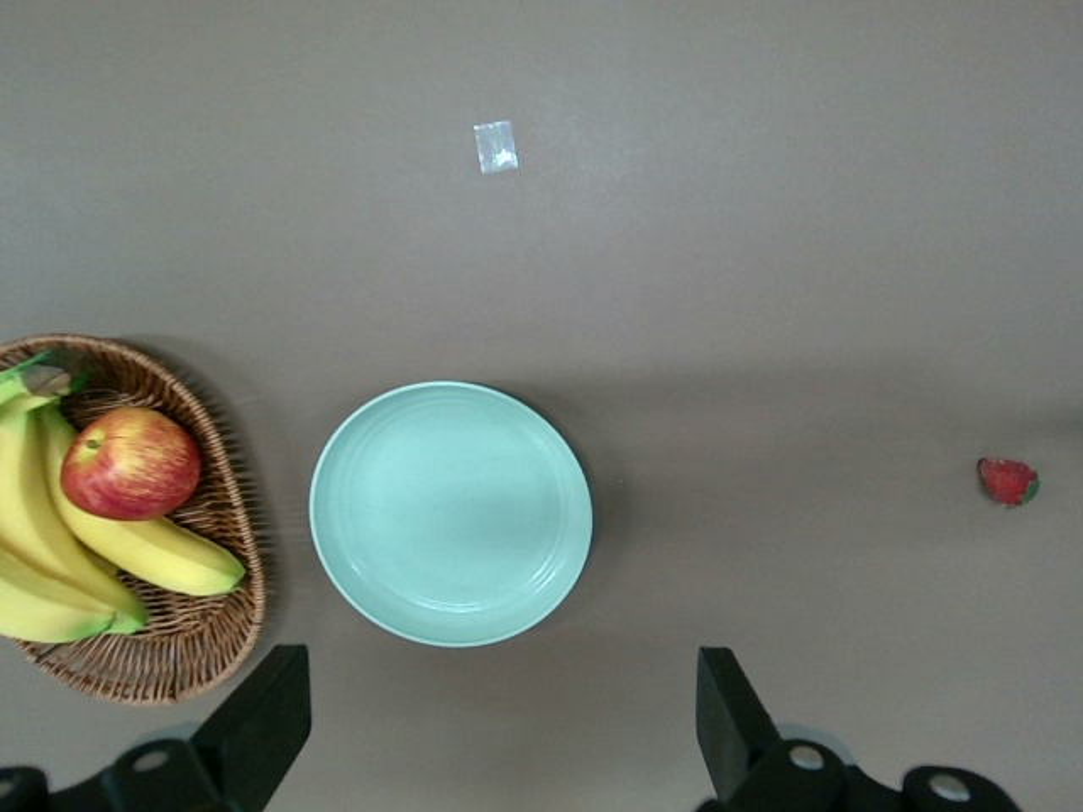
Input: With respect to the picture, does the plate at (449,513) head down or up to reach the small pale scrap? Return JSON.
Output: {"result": "up"}
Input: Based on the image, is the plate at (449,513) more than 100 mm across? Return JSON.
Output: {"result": true}
